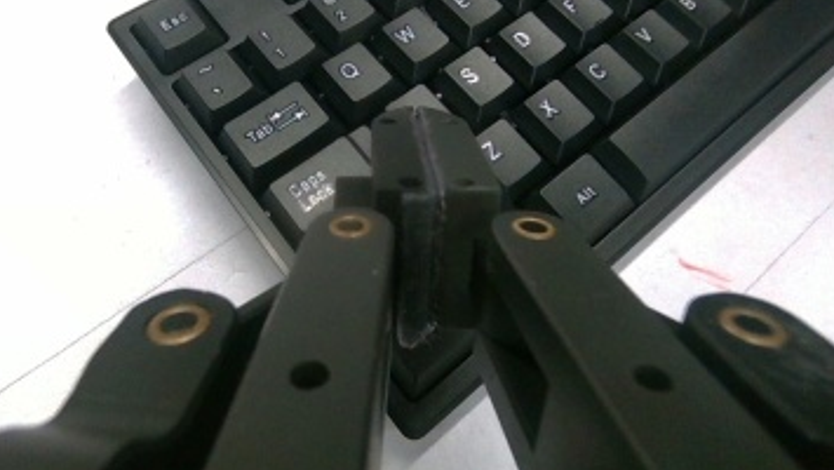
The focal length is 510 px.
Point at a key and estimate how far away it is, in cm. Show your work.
Position in the image: (536, 48)
Edge pixels: (506, 27), (552, 73)
Size in the image = sqrt((552 - 506)^2 + (73 - 27)^2) = 65 px
Real size: about 1.7 cm
Distance = focal length * real size / size in the image = 510 * 1.7 / 65 = 13.3 cm
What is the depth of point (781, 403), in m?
0.05
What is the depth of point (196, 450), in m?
0.05
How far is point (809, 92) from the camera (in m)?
0.15
